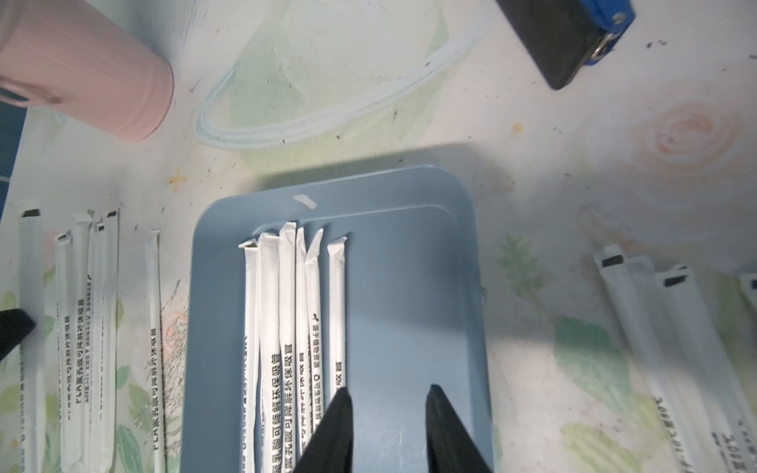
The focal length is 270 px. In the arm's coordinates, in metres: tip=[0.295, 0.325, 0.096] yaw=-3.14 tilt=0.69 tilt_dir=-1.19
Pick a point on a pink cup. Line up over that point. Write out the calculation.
Pink cup: pixel (75, 64)
Spot straight below the gripper: (419, 349)
Offset right in the image: about -0.254 m
Offset up in the image: about 0.196 m
Image right, in the arm's axes = (cos(yaw), sin(yaw)) = (cos(-3.14), sin(-3.14)) = (-1.000, -0.002)
Image up, in the arm's axes = (-sin(yaw), cos(yaw)) = (0.002, -1.000)
Move = offset right * image right + offset up * image up = -0.254 * (-1.000, -0.002) + 0.196 * (0.002, -1.000) = (0.254, -0.195) m
Goal = tip + move = (0.295, 0.325) + (0.254, -0.195) = (0.549, 0.130) m
Length of the move = sqrt(0.254^2 + (-0.195)^2) = 0.320 m
Already lined up (within 0.02 m)? 0.320 >= 0.02, so no
